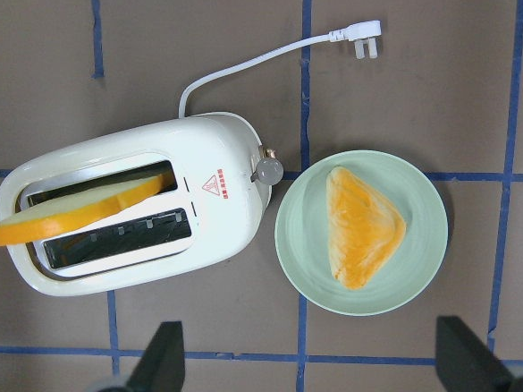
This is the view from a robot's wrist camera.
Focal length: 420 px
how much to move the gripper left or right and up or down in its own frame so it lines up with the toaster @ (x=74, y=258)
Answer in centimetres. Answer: Left: 19.8cm, down: 4.1cm
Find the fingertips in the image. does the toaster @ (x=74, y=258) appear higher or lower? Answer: Higher
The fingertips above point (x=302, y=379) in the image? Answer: Yes
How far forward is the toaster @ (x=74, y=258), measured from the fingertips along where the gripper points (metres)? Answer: 0.217m
